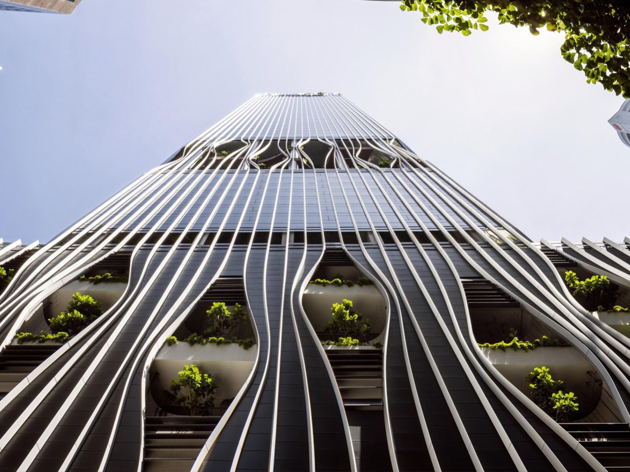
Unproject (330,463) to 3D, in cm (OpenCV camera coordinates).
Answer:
(46, 666, 1089)

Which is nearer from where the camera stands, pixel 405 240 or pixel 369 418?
pixel 369 418

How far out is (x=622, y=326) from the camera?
16.7 meters

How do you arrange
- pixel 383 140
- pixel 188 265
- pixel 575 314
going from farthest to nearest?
1. pixel 383 140
2. pixel 188 265
3. pixel 575 314

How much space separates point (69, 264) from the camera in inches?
829

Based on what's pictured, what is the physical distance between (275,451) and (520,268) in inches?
658

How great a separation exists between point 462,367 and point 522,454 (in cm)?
338

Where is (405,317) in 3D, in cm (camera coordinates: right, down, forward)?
(411, 370, 1703)

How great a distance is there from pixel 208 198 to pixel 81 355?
2041 centimetres

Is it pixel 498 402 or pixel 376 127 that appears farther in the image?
pixel 376 127

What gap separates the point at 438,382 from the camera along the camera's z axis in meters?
13.5

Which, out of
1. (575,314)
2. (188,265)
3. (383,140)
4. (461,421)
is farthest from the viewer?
(383,140)

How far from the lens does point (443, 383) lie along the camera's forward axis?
13290mm

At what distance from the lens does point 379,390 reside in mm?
13635

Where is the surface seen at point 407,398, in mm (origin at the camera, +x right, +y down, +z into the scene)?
(3215, 5667, 13039)

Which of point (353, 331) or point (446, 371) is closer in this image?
point (446, 371)

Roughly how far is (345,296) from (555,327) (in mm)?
9267

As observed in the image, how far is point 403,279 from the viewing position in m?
19.9

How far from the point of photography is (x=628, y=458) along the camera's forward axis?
36.7 feet

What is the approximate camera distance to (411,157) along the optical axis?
155 ft

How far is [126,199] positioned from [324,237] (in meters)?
18.7

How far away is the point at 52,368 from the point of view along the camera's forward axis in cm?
1375

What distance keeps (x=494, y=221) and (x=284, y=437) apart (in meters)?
23.8
